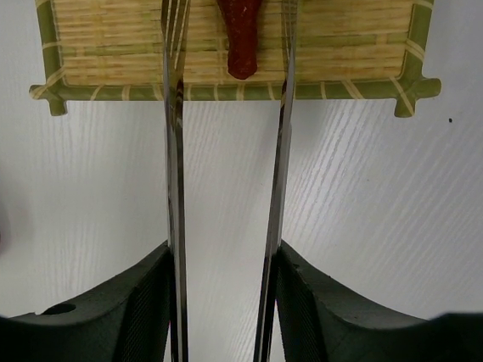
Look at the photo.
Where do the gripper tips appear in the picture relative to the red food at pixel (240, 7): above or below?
Below.
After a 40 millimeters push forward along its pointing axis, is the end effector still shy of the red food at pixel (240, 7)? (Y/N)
Y.
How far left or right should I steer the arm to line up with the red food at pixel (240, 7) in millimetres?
Right: 8 millimeters.
